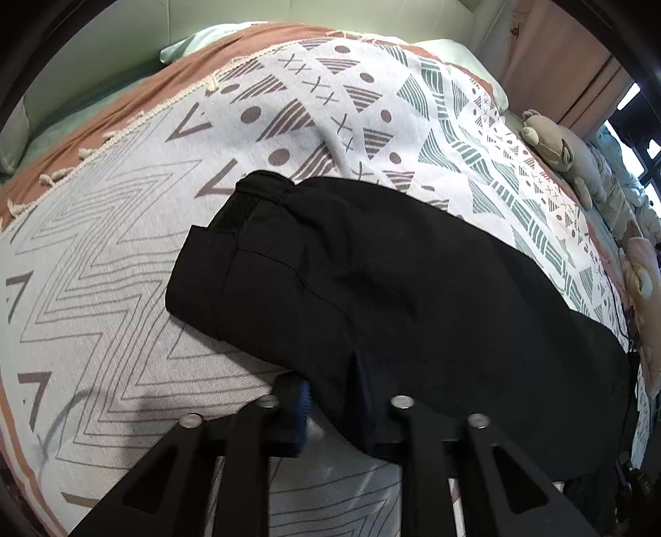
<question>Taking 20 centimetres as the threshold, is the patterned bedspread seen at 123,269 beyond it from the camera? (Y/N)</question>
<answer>N</answer>
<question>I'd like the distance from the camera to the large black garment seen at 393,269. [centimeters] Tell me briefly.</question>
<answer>13.5 centimetres from the camera.</answer>
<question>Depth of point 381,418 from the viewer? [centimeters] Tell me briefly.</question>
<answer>7.3 centimetres from the camera.</answer>
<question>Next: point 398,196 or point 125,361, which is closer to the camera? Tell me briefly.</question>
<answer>Point 125,361 sits closer.</answer>
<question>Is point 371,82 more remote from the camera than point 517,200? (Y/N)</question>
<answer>N</answer>
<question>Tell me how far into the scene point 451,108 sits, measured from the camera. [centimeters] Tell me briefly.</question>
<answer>I'd estimate 28.3 centimetres.</answer>
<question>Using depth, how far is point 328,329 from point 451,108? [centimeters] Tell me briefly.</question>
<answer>Approximately 37.9 centimetres.</answer>
